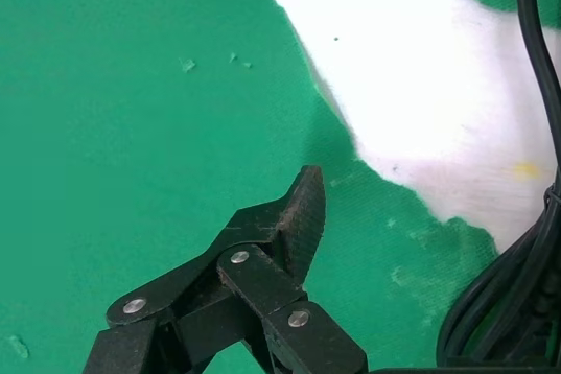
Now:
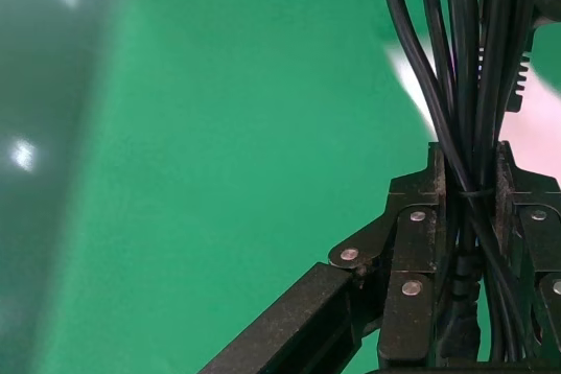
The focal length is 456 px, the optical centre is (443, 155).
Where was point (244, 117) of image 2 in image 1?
[62, 9]
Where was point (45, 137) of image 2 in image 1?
out of view
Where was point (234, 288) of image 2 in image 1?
[76, 230]
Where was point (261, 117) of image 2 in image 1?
[83, 8]
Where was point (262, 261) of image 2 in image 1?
[106, 195]
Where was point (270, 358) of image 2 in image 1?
on the gripper
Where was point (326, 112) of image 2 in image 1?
out of view
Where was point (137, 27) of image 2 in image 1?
out of view
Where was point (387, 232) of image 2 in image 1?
on the gripper
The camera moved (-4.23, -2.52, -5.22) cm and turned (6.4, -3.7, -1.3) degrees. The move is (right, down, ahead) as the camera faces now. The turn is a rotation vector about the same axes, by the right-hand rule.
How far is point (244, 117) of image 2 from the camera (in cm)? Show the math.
Match in image 1: (62, 9)
Lens distortion: small
Corrected for the turn = (62, 9) rotated by (-6.4, 3.7, 1.3) degrees = (122, 61)
Parallax in x = 122 - 244 = -122 px
Pixels from centre = 122 - 443 = -321 px
Depth = (focal length * move right - pixels from centre * move ahead) / parallax = (456 * (-4.23) - (-321) * (-5.22)) / (-122) = (-1928.88 - 1675.62) / (-122) = -3604.5 / (-122) = 29.5 cm
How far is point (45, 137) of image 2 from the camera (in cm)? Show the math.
Match in image 1: out of view, so can't triangulate
Estimated depth ≈ 34.2 cm
